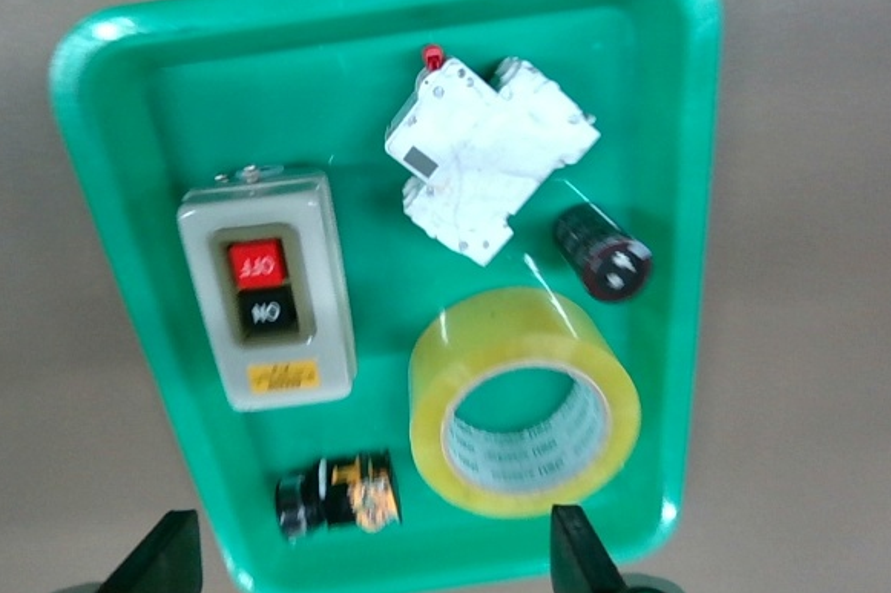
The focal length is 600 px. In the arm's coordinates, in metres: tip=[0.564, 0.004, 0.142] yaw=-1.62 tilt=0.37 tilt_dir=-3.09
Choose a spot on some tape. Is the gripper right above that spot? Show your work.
Tape: at (514, 472)
Spot straight below the gripper: (382, 284)
Offset right in the image ≈ 0.066 m
Offset up in the image ≈ -0.099 m
Image right, in the arm's axes = (cos(yaw), sin(yaw)) = (cos(-1.62), sin(-1.62)) = (-0.049, -0.999)
Image up, in the arm's axes = (-sin(yaw), cos(yaw)) = (0.999, -0.049)
Move = offset right * image right + offset up * image up = 0.066 * (-0.049, -0.999) + (-0.099) * (0.999, -0.049) = (-0.102, -0.061) m
Target = tip + move = (0.564, 0.004) + (-0.102, -0.061) = (0.462, -0.057) m
Distance to move = sqrt((-0.102)^2 + (-0.061)^2) = 0.119 m
Lined up (within 0.02 m)? 0.119 >= 0.02, so no
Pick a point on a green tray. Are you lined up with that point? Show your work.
Green tray: at (177, 92)
Spot straight below the gripper: (382, 284)
Offset right in the image ≈ -0.086 m
Offset up in the image ≈ 0.096 m
Image right, in the arm's axes = (cos(yaw), sin(yaw)) = (cos(-1.62), sin(-1.62)) = (-0.049, -0.999)
Image up, in the arm's axes = (-sin(yaw), cos(yaw)) = (0.999, -0.049)
Move = offset right * image right + offset up * image up = -0.086 * (-0.049, -0.999) + 0.096 * (0.999, -0.049) = (0.100, 0.081) m
Target = tip + move = (0.564, 0.004) + (0.100, 0.081) = (0.664, 0.085) m
Distance to move = sqrt(0.100^2 + 0.081^2) = 0.129 m
Lined up (within 0.02 m)? 0.129 >= 0.02, so no
